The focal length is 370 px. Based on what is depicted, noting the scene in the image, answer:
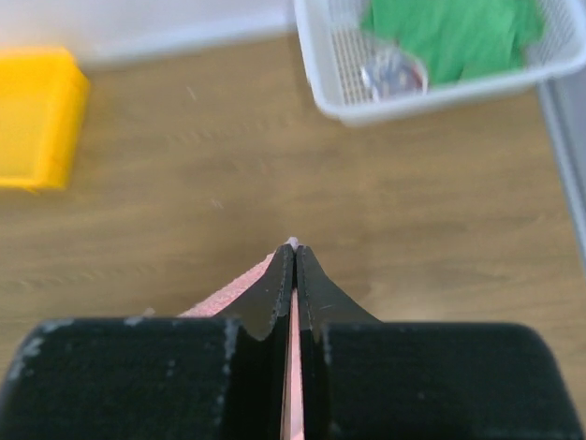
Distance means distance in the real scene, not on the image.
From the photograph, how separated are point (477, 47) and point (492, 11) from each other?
0.164 ft

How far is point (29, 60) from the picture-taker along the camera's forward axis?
0.649 meters

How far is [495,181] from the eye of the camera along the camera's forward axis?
51.8 cm

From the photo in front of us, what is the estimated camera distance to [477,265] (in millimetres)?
495

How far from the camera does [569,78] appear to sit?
0.531m

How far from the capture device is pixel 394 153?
55.2cm

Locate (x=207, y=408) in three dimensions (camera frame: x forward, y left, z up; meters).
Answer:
(0.037, 0.008, -0.019)

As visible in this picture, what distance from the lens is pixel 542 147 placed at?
20.38 inches

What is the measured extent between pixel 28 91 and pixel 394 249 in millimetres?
726

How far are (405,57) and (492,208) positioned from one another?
10.06 inches

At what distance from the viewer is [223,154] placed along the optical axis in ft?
1.967

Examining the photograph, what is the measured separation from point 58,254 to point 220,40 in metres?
0.458

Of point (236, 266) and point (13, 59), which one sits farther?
point (13, 59)

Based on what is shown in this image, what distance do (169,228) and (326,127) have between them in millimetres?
294

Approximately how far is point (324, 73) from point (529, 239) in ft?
1.198

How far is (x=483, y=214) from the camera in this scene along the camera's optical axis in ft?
1.671

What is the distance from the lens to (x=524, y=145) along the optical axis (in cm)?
52.2

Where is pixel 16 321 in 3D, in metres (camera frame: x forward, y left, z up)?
(0.590, 0.443, -0.163)

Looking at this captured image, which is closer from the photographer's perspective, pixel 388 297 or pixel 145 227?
pixel 388 297

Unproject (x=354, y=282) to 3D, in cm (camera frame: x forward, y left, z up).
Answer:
(51.8, -8.7, -8.4)

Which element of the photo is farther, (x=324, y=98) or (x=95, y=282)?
(x=95, y=282)
